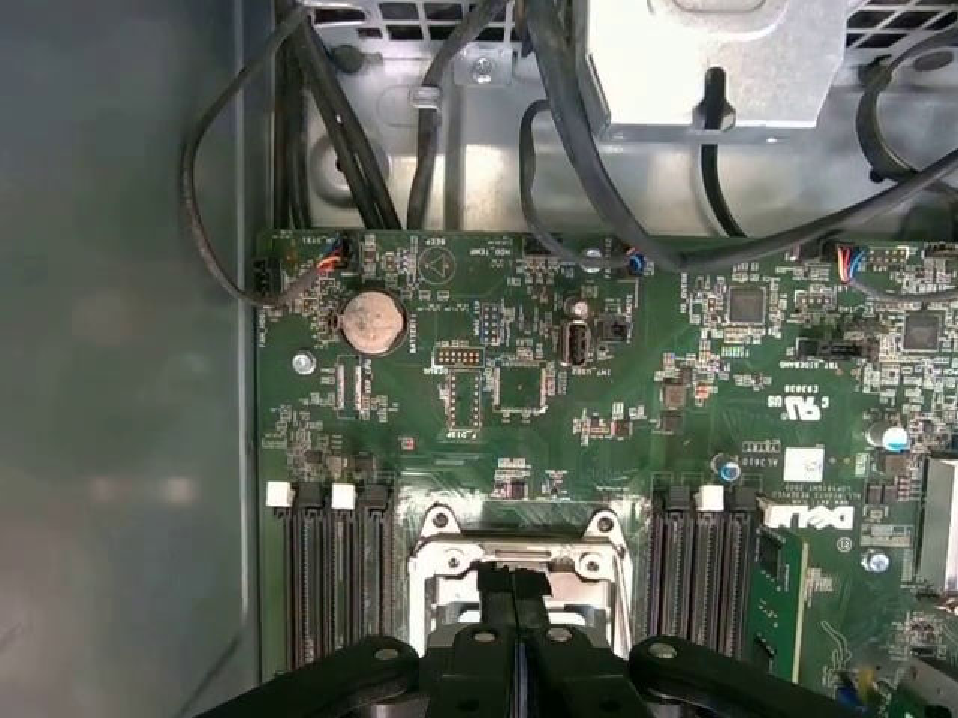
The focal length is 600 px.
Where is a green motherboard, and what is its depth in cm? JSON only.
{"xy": [490, 380], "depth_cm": 19.9}
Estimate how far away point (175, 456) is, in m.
0.155
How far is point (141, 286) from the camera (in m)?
0.137
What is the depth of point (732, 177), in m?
0.205
